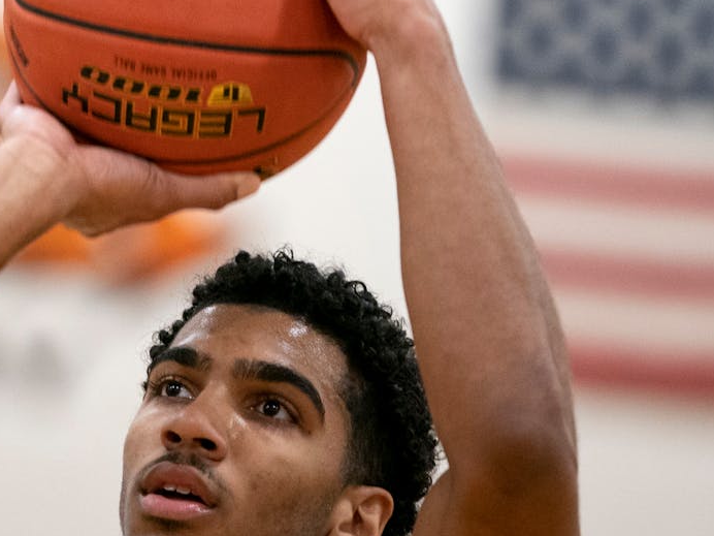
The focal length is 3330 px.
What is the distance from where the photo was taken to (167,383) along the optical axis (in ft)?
17.7

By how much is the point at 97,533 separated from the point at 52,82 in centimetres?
782

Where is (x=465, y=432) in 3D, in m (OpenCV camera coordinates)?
(0.14, 0.21, 4.32)

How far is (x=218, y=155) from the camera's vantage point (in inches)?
202

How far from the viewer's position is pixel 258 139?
5123 millimetres

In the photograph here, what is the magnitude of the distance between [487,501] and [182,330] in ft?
4.41

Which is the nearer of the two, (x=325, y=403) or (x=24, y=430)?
(x=325, y=403)

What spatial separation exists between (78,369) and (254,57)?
8.52m

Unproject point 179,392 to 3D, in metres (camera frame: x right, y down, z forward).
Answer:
(-0.29, 0.20, 5.34)

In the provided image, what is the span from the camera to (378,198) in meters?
13.2

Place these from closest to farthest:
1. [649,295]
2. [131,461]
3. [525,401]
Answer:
[525,401] < [131,461] < [649,295]

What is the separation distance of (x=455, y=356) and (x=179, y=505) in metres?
0.73

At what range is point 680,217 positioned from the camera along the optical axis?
13.2 meters

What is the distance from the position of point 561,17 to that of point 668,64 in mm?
470

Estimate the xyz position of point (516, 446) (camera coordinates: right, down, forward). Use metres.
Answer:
(0.20, 0.23, 4.26)

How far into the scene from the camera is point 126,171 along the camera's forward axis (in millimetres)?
5065

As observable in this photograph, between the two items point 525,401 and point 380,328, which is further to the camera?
point 380,328

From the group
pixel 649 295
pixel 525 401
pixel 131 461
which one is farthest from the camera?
pixel 649 295

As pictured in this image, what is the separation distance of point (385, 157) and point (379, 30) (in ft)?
27.4

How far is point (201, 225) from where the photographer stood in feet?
44.9

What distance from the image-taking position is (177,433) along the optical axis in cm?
507

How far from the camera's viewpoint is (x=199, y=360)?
17.4 feet

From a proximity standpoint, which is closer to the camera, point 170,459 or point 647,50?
point 170,459
